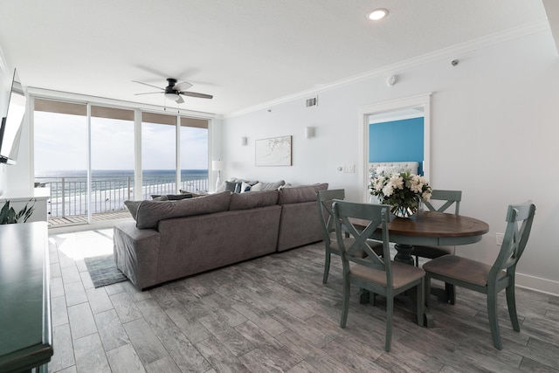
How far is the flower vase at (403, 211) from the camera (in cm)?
246.9
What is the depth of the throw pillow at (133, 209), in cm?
287.5
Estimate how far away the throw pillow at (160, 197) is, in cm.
348.4
